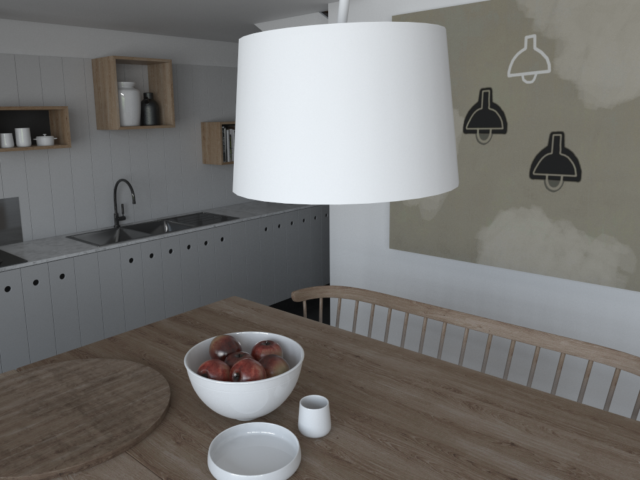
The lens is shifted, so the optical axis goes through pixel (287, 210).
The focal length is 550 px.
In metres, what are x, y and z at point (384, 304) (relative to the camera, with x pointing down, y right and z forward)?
(0.38, 0.39, 2.22)

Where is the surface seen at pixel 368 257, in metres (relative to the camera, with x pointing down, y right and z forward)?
(0.27, 0.47, 3.20)

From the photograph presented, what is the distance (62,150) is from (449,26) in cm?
259

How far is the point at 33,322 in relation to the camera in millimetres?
3142

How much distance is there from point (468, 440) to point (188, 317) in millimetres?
1198

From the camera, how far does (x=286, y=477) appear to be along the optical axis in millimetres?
1194

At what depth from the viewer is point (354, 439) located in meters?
1.35

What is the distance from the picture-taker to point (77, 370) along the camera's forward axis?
5.59 feet

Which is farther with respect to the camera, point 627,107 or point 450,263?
point 450,263

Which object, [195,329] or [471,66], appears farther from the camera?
[471,66]

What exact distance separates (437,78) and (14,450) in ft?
4.09

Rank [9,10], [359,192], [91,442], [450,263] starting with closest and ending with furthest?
[359,192] → [91,442] → [450,263] → [9,10]

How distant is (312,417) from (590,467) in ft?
2.06

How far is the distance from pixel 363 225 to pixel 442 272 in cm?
54

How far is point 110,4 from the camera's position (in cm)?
303

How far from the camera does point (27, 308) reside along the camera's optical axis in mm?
3107

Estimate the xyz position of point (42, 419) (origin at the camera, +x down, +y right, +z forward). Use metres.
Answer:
(0.54, -0.64, 1.43)

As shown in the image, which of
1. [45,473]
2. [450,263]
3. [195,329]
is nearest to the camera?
[45,473]

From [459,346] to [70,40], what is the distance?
3.11m

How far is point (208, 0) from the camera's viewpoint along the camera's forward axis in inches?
118

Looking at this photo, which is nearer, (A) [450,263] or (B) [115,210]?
(A) [450,263]

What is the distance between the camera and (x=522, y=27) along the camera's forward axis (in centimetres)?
239

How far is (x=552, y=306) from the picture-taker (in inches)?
99.4
